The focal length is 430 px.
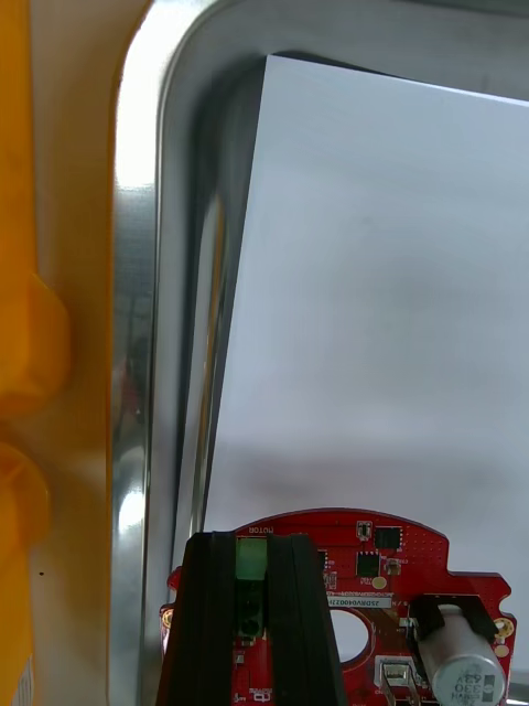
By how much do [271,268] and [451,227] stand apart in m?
0.053

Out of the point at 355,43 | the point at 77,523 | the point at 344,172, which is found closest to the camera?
the point at 355,43

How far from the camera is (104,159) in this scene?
121 mm

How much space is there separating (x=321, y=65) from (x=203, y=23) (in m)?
0.036

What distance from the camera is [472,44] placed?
0.093m

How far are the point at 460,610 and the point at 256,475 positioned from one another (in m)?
0.070

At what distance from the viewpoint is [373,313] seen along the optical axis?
5.19 inches

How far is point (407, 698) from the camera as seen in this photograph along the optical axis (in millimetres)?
114

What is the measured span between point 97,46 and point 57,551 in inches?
6.71

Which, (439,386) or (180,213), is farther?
(439,386)

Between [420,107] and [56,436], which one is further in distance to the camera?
[56,436]

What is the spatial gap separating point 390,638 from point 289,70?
0.497 ft

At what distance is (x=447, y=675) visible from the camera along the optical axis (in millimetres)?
100

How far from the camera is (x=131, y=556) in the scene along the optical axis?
5.01 inches

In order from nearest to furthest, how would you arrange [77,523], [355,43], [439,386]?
[355,43], [439,386], [77,523]

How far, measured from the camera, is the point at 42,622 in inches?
7.00

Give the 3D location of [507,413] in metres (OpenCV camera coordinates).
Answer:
(0.084, 0.023, 0.142)

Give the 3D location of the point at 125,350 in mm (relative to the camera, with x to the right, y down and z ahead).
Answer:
(-32, 2, 107)

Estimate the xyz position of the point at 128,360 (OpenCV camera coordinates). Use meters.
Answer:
(-0.031, 0.004, 0.108)

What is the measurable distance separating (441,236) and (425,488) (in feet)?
0.284

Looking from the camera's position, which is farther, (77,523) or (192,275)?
(77,523)

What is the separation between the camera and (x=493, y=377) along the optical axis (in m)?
0.138

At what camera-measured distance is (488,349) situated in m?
0.135
